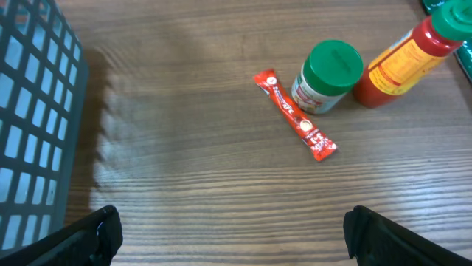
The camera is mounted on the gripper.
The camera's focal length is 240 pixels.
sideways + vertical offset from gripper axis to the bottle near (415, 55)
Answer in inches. 7.6 to the right, 1.4 up
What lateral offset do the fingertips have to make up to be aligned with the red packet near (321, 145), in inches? 4.6 to the right
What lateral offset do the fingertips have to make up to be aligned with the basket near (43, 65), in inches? 7.8 to the left
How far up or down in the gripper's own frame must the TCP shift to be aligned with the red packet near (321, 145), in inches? 3.3 down
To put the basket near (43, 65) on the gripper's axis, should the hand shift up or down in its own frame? up
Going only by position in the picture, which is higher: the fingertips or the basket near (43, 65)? the basket near (43, 65)
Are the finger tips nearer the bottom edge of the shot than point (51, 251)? no
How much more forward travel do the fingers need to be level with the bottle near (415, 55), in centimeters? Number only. 19.7
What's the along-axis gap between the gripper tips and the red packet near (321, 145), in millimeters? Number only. 214
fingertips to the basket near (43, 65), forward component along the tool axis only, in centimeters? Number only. 17.6
